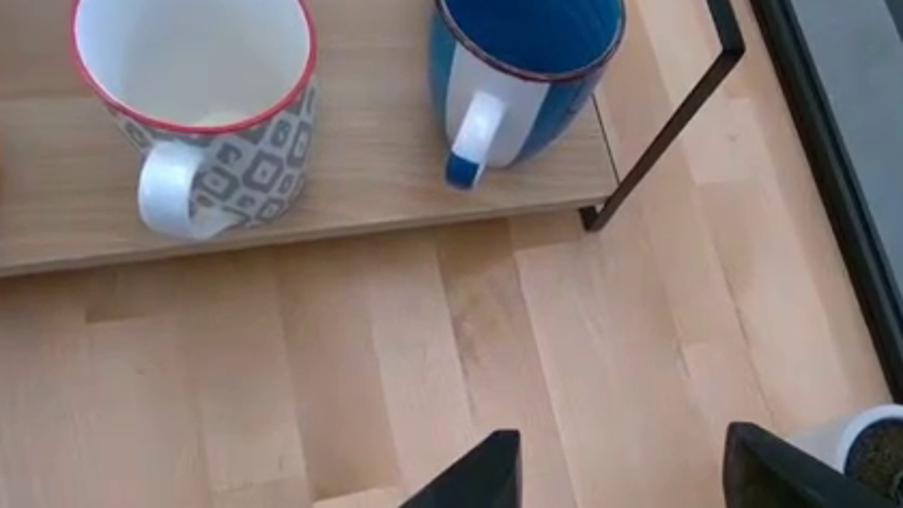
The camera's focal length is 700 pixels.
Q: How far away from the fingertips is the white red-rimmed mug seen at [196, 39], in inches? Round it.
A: About 10in from the white red-rimmed mug seen at [196, 39].
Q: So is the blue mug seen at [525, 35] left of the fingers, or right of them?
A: Left, I think.
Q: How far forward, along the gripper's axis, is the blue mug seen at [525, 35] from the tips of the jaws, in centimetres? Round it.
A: Roughly 29cm ahead of the tips.
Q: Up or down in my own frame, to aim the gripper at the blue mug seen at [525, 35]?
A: In the gripper's own frame, the vertical direction toward the blue mug seen at [525, 35] is up.
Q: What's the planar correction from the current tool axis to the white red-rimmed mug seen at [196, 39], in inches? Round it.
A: The in-plane displacement from the gripper axis to the white red-rimmed mug seen at [196, 39] amounts to 6in to the left and 3in up.
